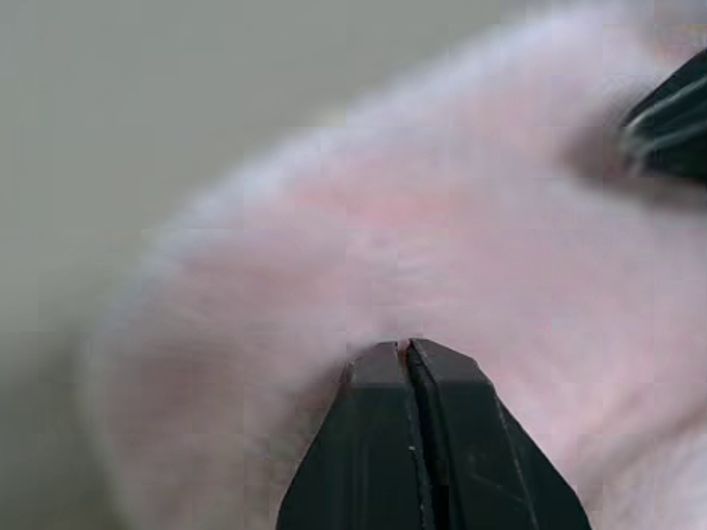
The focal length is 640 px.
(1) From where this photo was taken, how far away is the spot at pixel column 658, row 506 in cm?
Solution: That's 8.6cm.
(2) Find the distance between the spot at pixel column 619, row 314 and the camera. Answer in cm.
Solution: Somewhere near 11.4cm.
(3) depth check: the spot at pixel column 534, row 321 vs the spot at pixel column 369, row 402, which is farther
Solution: The spot at pixel column 534, row 321, by depth.
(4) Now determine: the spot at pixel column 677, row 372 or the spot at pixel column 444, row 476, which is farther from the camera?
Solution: The spot at pixel column 677, row 372 is the farther one.
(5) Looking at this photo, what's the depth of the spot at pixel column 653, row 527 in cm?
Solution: It's about 8.4cm away.
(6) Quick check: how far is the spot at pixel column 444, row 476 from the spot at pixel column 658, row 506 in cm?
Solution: Roughly 4.1cm.
